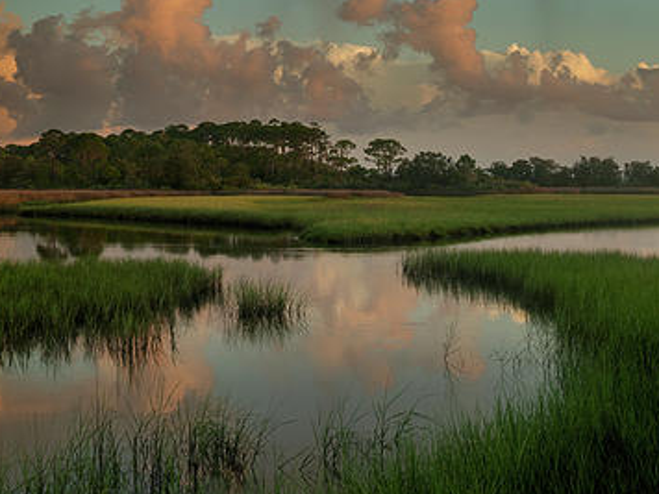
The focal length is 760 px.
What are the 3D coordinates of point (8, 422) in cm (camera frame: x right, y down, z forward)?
(-473, 255, 1104)

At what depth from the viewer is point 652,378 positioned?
1232cm

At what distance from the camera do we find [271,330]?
62.5 feet

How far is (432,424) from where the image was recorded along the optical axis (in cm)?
1178

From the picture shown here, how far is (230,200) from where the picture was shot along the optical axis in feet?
242

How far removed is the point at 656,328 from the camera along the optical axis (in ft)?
51.0

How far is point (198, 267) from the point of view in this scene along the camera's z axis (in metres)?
25.9

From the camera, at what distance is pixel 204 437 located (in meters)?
10.1

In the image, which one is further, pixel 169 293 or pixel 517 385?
pixel 169 293

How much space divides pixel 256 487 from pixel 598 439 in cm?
380

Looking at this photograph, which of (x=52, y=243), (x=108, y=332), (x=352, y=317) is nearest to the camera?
(x=108, y=332)

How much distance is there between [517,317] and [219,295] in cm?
855

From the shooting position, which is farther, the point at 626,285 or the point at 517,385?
the point at 626,285

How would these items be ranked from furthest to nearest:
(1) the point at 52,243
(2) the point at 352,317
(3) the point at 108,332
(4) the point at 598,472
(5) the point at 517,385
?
(1) the point at 52,243 → (2) the point at 352,317 → (3) the point at 108,332 → (5) the point at 517,385 → (4) the point at 598,472

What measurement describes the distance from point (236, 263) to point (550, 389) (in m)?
22.6

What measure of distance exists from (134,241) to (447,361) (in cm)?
3179

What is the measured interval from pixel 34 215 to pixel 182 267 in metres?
53.0

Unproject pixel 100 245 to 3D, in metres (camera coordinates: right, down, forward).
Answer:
(-12.97, -0.10, 41.84)

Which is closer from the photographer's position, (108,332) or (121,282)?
(108,332)

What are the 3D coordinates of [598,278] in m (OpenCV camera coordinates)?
(7.45, 0.74, 23.17)

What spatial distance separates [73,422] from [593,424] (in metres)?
6.84

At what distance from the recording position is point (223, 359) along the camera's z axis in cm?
1583

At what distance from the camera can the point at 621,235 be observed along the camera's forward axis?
170ft
